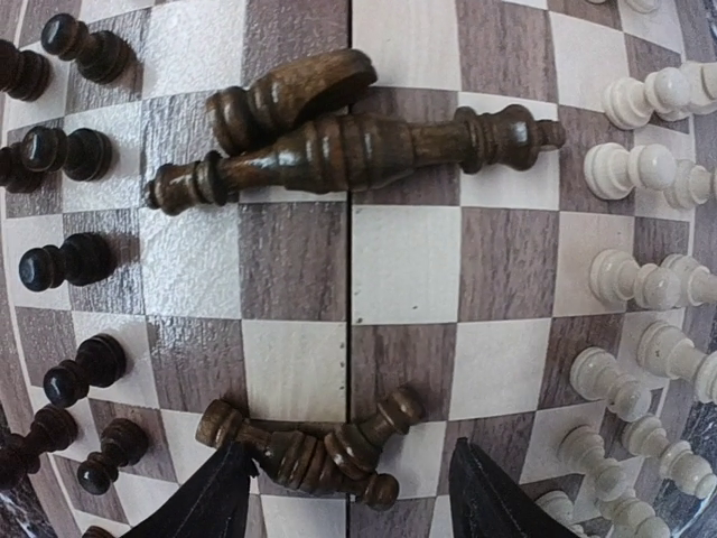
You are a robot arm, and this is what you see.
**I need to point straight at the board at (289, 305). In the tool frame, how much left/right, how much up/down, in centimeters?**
Shift 1.6 cm to the left and 3.6 cm up.

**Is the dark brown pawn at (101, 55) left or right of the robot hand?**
left

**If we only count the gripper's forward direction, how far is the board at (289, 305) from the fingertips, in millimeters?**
Looks like 23 mm.

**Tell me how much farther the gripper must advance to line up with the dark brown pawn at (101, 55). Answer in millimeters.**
It's 33 mm.

